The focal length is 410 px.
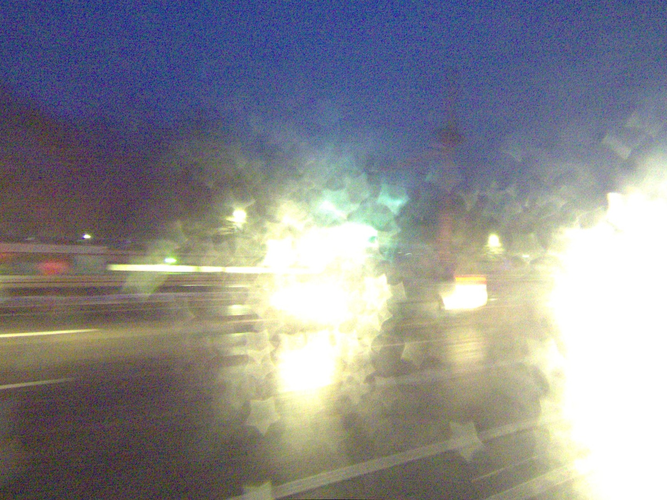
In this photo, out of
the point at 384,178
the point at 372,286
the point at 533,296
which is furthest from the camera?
the point at 384,178

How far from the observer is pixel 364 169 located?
31.4m

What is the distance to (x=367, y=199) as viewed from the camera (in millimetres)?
31107

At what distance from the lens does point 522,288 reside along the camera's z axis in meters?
18.6

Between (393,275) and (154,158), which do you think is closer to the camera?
(393,275)

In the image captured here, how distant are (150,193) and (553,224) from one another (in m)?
38.9

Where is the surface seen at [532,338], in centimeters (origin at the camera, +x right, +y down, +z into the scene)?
(359, 153, 737)

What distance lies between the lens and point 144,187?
35.2 meters

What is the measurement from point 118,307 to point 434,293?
301 inches

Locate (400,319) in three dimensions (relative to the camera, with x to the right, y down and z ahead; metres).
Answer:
(1.35, 1.34, 8.24)

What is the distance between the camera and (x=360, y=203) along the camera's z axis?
32109mm

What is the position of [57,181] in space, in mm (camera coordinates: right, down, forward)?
(-24301, -5817, 36414)

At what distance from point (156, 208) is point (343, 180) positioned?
57.4ft

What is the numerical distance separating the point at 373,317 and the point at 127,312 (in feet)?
18.4

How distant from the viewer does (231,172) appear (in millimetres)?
27538

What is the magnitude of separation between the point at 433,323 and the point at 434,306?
35cm

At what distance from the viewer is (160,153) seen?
118 ft

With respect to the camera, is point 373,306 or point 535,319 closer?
point 373,306

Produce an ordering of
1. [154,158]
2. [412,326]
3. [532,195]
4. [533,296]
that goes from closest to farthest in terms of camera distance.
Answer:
[412,326]
[533,296]
[154,158]
[532,195]

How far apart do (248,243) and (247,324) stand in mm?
20854

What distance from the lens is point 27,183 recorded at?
37.1 metres

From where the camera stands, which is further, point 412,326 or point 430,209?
point 430,209

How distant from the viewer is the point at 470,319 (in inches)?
366
